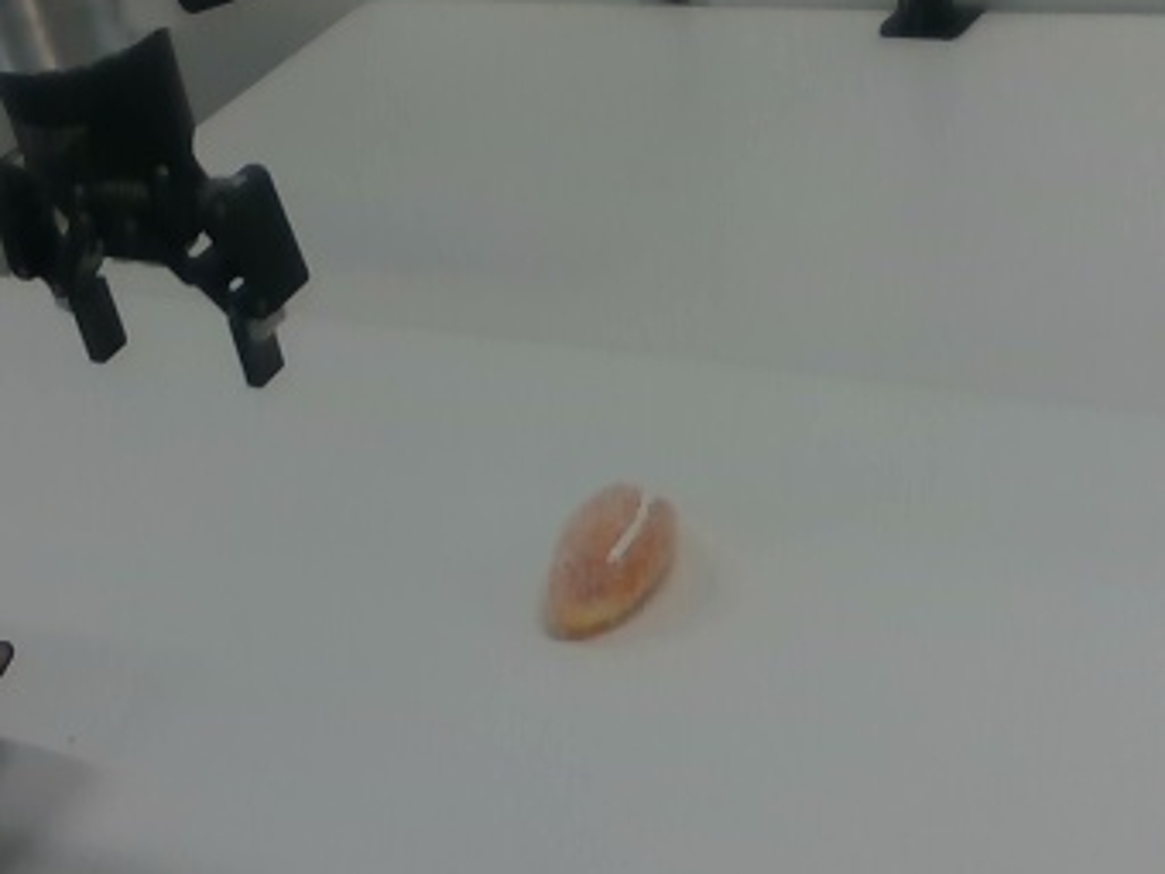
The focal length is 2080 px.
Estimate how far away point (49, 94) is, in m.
0.839
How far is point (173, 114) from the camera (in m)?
0.868
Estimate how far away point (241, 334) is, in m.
0.909
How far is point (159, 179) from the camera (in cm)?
87.6
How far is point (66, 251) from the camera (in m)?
0.923
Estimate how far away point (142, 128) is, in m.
0.856
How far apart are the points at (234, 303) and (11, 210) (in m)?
0.119
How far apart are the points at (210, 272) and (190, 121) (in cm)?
6.4
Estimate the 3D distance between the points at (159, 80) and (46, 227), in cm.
13.2
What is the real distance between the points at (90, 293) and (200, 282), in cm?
8.8
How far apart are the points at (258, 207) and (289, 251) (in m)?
0.027
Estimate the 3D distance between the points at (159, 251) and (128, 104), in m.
0.072
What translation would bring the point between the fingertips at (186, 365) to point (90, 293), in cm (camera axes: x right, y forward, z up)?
-4.5, 0.2, 3.3
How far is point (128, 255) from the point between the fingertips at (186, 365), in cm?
6.7
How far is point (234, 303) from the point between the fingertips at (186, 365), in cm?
7.2
